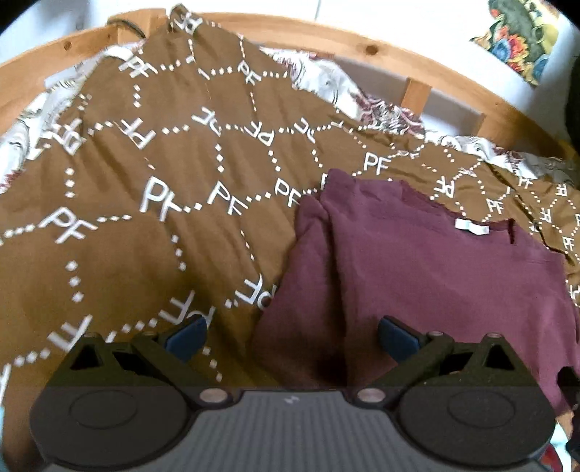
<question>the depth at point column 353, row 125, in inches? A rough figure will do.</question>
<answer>13 in.</answer>
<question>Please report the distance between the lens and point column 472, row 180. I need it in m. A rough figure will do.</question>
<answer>0.32 m.</answer>
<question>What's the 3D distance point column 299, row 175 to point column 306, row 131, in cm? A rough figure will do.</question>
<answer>6 cm.</answer>
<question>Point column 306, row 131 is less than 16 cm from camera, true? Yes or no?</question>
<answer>No.</answer>
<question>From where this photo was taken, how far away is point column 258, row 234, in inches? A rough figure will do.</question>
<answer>8 in.</answer>
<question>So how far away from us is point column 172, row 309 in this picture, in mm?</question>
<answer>153 mm.</answer>
